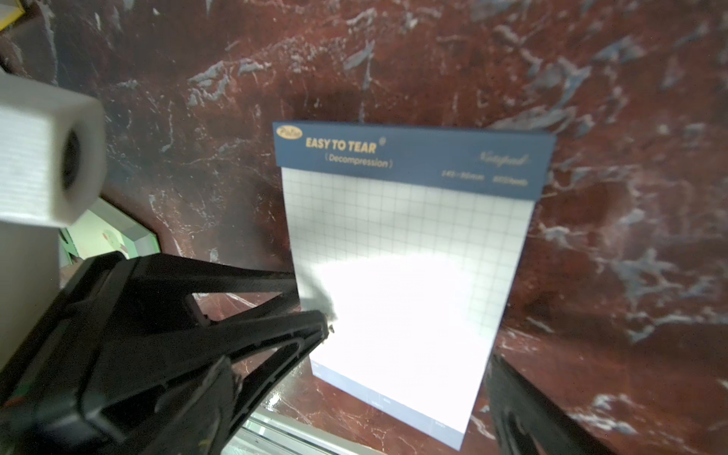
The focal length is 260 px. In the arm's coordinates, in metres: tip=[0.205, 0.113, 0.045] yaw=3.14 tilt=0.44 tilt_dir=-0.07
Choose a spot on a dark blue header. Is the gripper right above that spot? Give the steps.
Dark blue header: pixel (496, 163)
Going straight down, the gripper lands at: (384, 317)
Error right in the picture: about 0.031 m
Error up in the picture: about 0.070 m
Picture right, in the arm's axes = (cos(yaw), sin(yaw)) = (cos(3.14), sin(3.14)) = (-1.000, 0.002)
Picture up, in the arm's axes = (-sin(yaw), cos(yaw)) = (-0.002, -1.000)
Move = error right * picture right + error up * picture up = 0.031 * (-1.000, 0.002) + 0.070 * (-0.002, -1.000) = (-0.031, -0.070) m
Target = tip + move = (0.205, 0.113) + (-0.031, -0.070) = (0.174, 0.043) m
Distance to move = sqrt((-0.031)^2 + (-0.070)^2) = 0.077 m
Lined up (within 0.02 m)? 0.077 >= 0.02, so no
